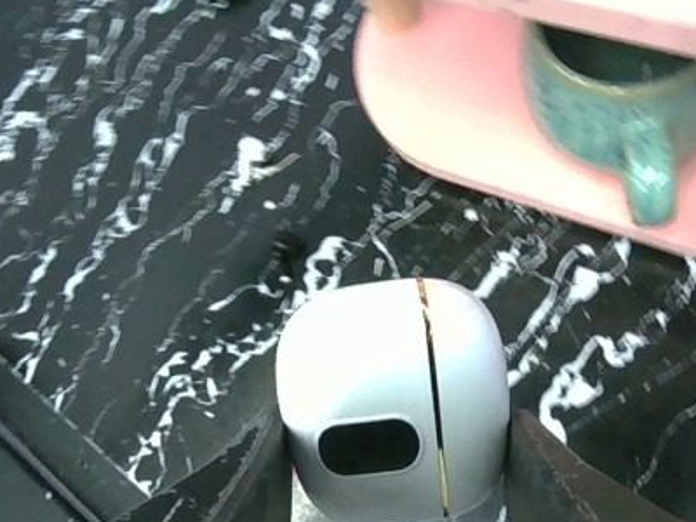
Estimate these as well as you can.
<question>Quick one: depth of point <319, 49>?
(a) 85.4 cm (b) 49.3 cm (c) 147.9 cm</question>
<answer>b</answer>
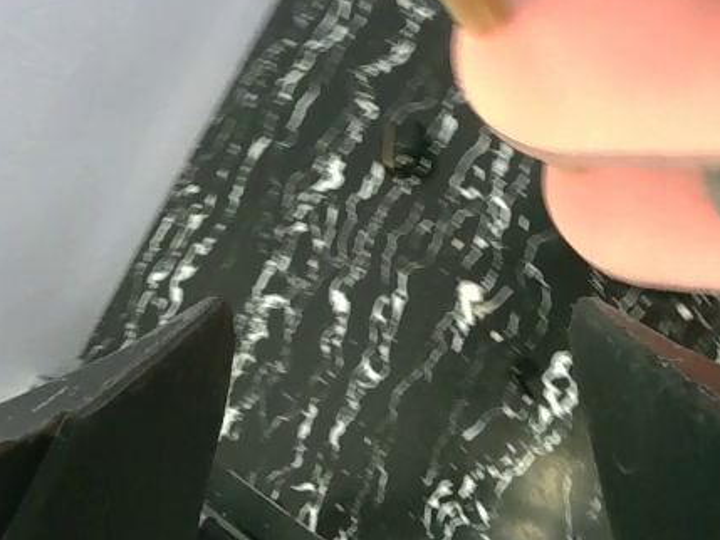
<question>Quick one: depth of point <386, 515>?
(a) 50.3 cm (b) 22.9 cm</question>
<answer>a</answer>
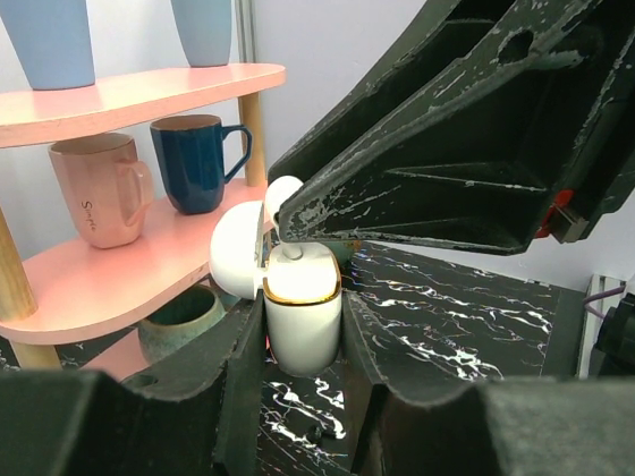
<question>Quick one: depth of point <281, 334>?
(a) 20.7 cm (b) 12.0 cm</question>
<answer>b</answer>
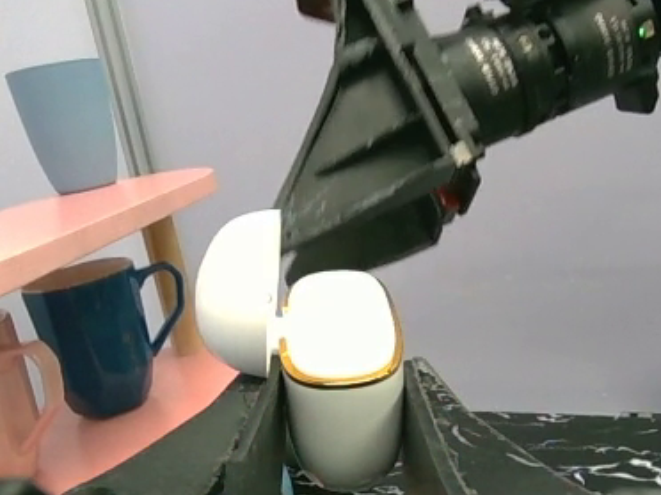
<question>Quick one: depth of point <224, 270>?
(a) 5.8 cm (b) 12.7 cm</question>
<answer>b</answer>
